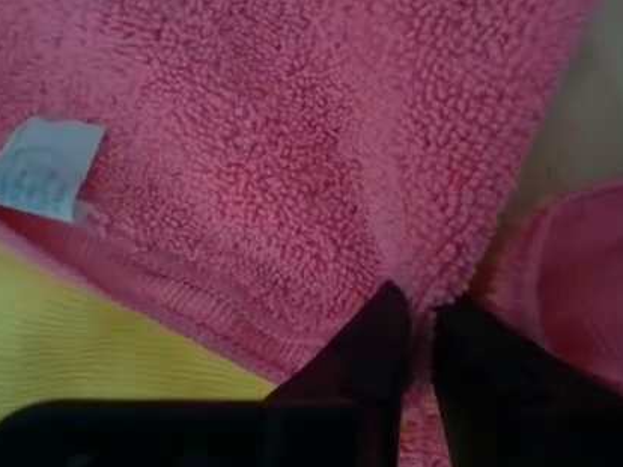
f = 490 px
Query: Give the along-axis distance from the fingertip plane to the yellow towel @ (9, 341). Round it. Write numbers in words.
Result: two centimetres
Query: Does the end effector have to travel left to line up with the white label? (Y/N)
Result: Y
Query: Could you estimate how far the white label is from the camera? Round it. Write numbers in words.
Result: eleven centimetres
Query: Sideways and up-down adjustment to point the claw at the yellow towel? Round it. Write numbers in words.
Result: left by eleven centimetres, then down by two centimetres
